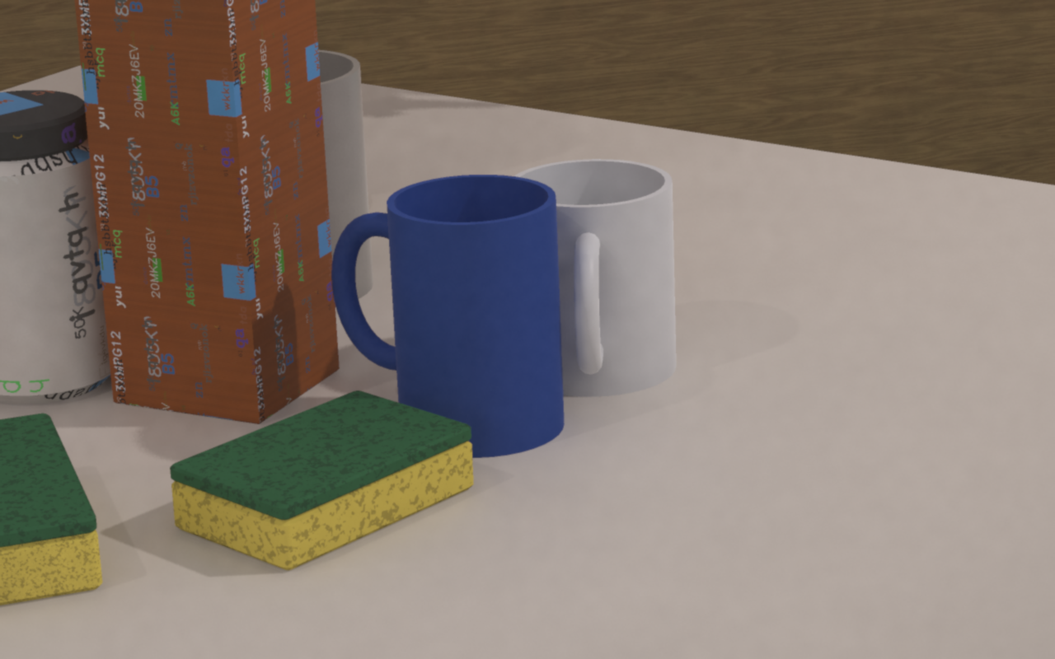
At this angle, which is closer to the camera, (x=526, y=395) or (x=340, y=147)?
(x=526, y=395)

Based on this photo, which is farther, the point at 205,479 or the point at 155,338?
the point at 155,338

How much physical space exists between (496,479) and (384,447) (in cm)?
5.6

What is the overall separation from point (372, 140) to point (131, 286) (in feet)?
1.354

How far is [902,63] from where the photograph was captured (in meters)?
3.990

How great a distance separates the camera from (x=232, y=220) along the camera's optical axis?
3.639ft

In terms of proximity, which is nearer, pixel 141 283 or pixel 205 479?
pixel 205 479

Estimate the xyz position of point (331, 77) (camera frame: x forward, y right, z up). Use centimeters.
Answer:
(129.5, -9.2, 11.9)

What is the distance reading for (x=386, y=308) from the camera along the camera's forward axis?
4.162 ft

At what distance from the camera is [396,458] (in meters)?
1.029

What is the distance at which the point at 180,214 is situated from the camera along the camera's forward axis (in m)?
1.119

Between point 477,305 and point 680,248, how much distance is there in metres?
0.280

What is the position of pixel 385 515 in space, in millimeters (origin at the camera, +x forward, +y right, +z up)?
(1029, -53, -70)

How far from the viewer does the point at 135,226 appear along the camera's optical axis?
1131 millimetres

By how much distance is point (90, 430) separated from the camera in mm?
1139

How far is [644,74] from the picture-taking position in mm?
3894

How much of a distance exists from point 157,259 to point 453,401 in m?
0.143

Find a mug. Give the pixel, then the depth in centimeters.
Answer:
(613, 273), 113.5 centimeters
